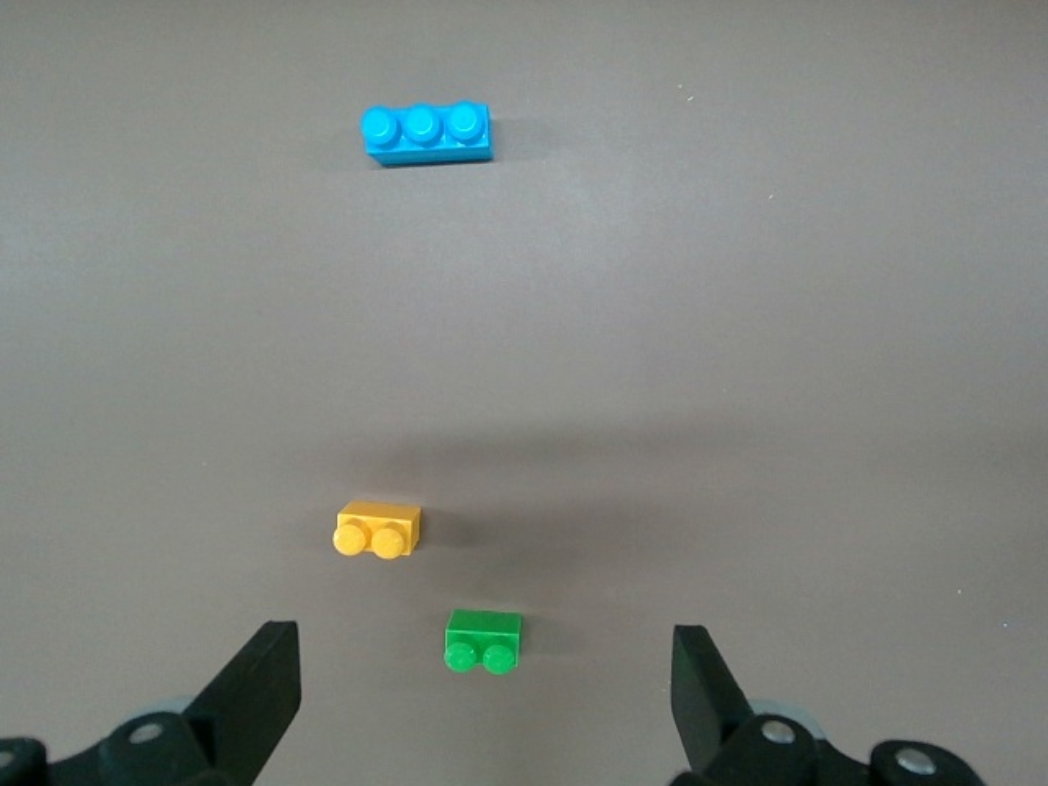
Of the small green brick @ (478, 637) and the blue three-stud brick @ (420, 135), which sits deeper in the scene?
The small green brick.

